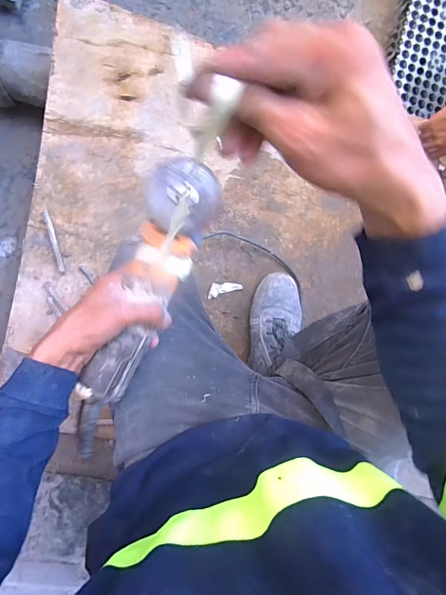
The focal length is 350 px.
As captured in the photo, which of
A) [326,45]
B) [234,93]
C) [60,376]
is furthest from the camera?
[60,376]

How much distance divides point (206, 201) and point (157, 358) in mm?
224

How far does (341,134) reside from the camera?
0.19m

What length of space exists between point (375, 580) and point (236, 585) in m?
0.08

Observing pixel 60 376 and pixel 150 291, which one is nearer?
pixel 60 376

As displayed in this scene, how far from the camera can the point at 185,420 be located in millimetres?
470

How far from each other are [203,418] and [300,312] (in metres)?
0.39

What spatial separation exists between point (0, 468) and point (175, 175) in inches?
13.07

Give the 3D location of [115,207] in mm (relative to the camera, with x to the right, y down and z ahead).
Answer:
(-223, -187, 731)

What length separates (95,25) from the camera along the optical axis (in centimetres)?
63.1

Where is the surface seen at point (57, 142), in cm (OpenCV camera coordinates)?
(-32.2, -30.0, 68.0)

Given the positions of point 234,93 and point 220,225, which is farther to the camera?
point 220,225

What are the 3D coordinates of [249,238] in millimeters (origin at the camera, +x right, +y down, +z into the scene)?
(57, -128, 765)

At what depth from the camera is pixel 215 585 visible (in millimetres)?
223

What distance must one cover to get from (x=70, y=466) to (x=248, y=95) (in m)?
0.86

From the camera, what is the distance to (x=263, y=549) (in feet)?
0.79

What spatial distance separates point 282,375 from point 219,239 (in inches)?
14.43

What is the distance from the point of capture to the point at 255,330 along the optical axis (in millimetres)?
746

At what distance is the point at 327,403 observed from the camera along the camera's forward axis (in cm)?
43.2

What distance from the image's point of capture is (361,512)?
0.25m

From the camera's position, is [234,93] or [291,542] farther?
[291,542]

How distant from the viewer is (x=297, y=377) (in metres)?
0.47

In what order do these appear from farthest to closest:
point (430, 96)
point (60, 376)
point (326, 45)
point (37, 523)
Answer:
point (430, 96)
point (37, 523)
point (60, 376)
point (326, 45)
